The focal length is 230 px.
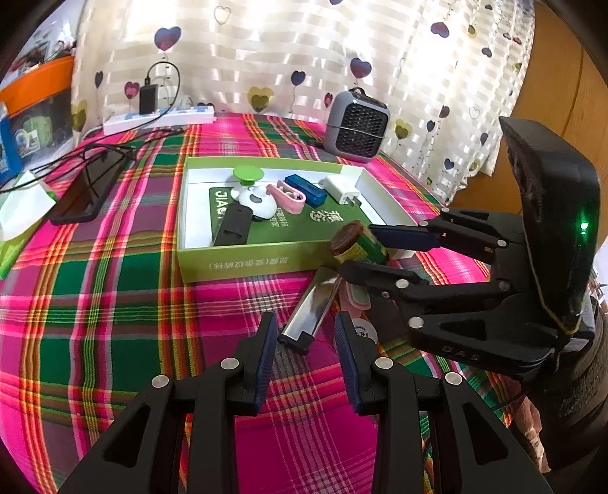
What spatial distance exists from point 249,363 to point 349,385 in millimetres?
38

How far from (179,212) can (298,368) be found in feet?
0.470

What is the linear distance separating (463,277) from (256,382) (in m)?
0.304

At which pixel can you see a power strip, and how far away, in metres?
[159, 117], 0.345 metres

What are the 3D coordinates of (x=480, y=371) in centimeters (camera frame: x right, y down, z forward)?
(17.9, 11.4, 16.5)

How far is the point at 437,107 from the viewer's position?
580mm

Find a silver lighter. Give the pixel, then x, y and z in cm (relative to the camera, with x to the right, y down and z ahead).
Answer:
(311, 309), at (0.6, 3.7, 16.5)

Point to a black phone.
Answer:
(91, 186)

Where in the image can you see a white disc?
(361, 328)

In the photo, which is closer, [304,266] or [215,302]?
[215,302]

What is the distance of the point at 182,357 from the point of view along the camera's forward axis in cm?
12.3

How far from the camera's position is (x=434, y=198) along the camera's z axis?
1.414 feet

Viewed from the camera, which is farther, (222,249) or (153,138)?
(153,138)

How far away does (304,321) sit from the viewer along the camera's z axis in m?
0.156

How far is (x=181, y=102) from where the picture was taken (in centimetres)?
37.3

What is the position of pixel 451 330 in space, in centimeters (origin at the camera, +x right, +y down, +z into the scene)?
(7.2, 3.5, 9.3)

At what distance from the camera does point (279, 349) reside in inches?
5.78

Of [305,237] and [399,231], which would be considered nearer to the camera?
[399,231]

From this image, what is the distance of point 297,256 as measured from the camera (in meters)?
0.179

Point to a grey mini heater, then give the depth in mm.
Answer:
(357, 125), 363 mm

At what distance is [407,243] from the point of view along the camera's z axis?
0.162 meters

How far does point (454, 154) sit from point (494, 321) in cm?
97.1

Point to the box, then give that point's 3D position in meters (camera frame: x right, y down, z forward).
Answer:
(243, 262), at (-0.043, 0.003, 0.162)
